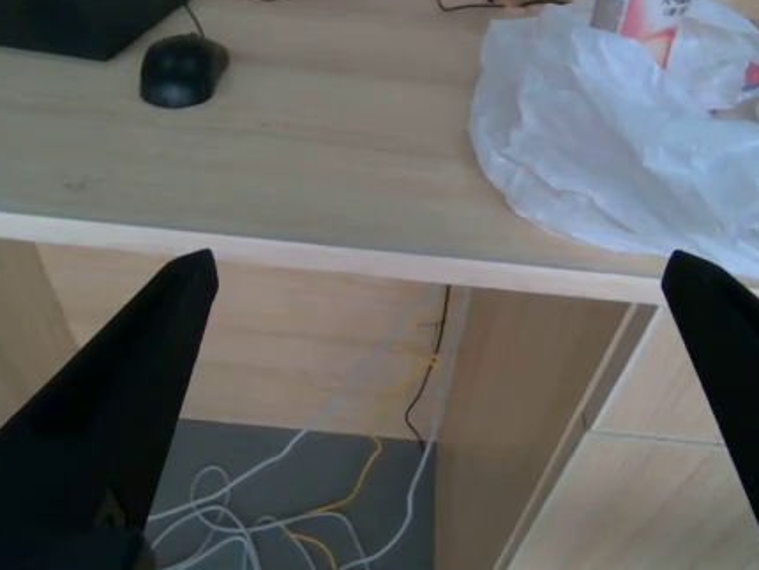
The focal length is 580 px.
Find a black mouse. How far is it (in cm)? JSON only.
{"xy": [184, 59], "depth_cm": 40.2}
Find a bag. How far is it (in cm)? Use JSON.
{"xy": [713, 157], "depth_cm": 24.9}
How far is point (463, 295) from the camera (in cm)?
89.5
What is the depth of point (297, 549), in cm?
106.3
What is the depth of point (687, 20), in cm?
45.8
